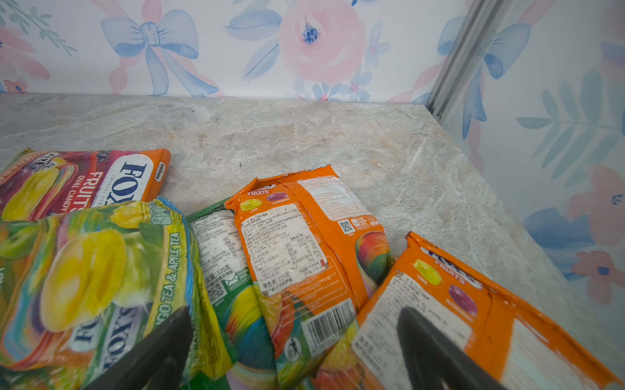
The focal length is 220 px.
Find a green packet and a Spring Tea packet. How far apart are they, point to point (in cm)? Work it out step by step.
Green packet: pixel (233, 298), depth ≈ 14.4 cm
Spring Tea packet: pixel (315, 242), depth ≈ 16.2 cm
Difference in the image plane ≈ 6.3 cm
Depth difference = 16.2 − 14.4 = 1.8 cm
Straight-line distance = √(difference in the image plane² + depth difference²) = √(6.3² + 1.8²) = 6.6 cm
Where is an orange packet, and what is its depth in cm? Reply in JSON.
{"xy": [517, 344], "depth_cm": 13.1}
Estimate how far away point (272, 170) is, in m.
0.271
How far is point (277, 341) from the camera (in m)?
0.130
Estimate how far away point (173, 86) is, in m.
0.401
